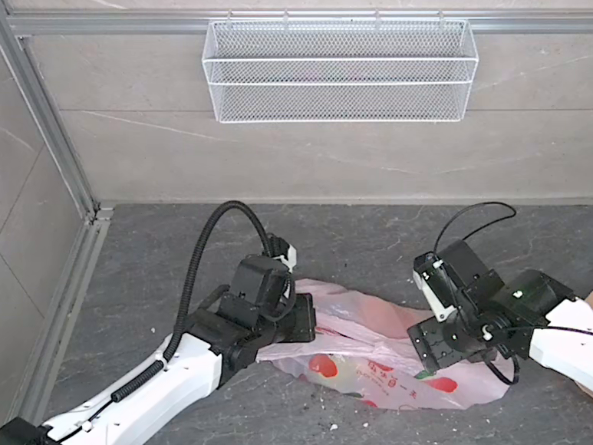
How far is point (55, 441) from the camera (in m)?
0.448
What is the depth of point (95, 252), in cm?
116.9
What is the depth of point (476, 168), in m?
1.200
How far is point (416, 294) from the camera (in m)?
1.085
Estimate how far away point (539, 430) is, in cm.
90.6
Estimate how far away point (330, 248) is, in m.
1.157
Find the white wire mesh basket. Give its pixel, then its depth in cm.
(377, 56), 93.8 cm
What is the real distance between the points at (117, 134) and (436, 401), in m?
0.802
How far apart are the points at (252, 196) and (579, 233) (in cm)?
70.8
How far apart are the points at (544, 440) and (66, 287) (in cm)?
95.0
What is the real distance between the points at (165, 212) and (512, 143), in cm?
74.9
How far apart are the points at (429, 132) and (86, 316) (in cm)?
75.6
